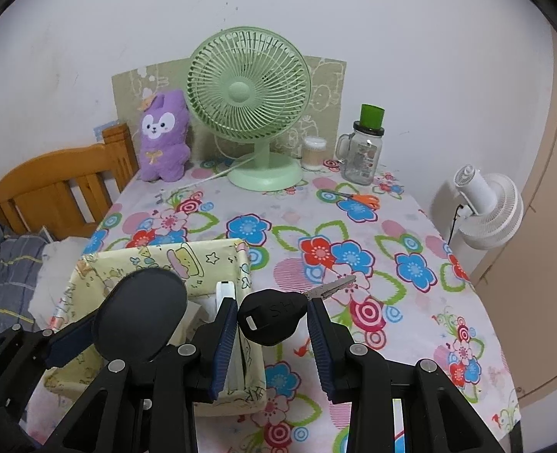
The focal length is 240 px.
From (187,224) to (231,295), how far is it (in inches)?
8.41

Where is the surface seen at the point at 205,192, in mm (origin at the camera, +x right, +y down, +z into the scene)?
(-154, -74, 483)

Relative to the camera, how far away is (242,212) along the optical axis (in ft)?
1.42

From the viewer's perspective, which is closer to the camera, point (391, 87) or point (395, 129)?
point (391, 87)

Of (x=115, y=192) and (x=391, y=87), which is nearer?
(x=391, y=87)

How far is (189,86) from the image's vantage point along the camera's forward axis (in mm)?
344

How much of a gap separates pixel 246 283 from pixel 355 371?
0.14 m

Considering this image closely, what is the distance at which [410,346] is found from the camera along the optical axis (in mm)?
238

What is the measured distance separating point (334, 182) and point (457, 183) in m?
0.44

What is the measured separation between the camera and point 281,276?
1.054ft

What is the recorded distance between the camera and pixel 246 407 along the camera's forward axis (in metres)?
0.13

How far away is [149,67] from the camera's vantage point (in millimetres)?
426

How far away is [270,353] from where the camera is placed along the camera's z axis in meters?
0.24

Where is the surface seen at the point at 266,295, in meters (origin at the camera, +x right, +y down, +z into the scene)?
(-0.006, 0.037, 0.125)

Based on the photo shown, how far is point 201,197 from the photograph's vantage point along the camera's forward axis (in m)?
0.47

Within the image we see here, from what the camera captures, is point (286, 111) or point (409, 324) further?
point (286, 111)

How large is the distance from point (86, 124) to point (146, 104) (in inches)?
9.16

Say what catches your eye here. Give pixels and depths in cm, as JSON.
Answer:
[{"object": "key", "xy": [274, 315], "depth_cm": 11.5}]
